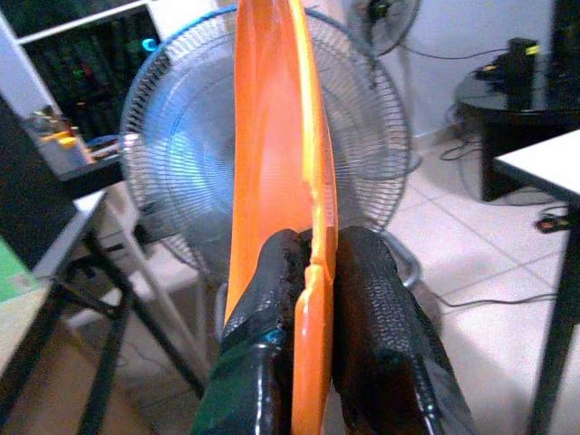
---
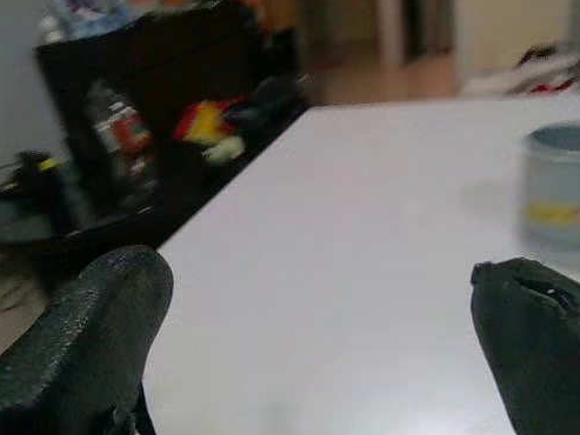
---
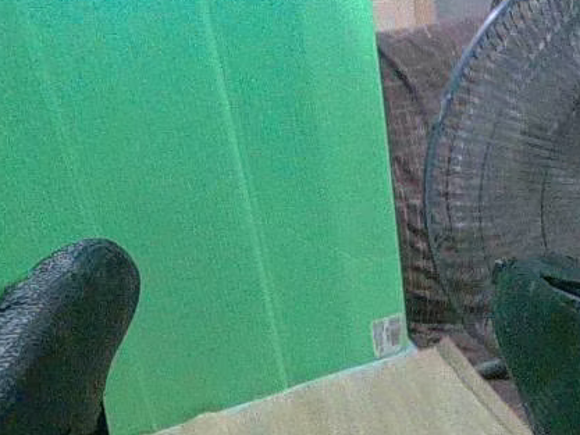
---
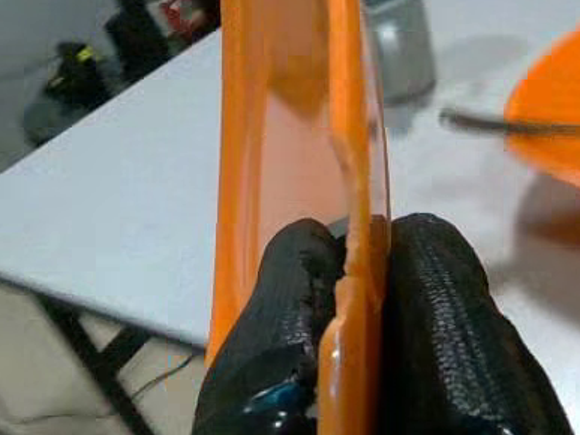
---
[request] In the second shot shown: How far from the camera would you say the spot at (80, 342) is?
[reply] The depth is 0.064 m.
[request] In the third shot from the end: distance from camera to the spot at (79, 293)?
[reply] 0.073 m, roughly.
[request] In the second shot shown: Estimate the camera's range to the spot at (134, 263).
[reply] About 0.086 m.
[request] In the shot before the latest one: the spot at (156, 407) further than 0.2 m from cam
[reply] Yes
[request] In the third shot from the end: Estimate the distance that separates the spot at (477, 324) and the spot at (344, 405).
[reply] Estimated: 0.225 m.
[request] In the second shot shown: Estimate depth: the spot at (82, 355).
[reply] 0.063 m from the camera.
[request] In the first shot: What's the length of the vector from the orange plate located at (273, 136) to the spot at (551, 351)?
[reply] That's roughly 0.587 m.
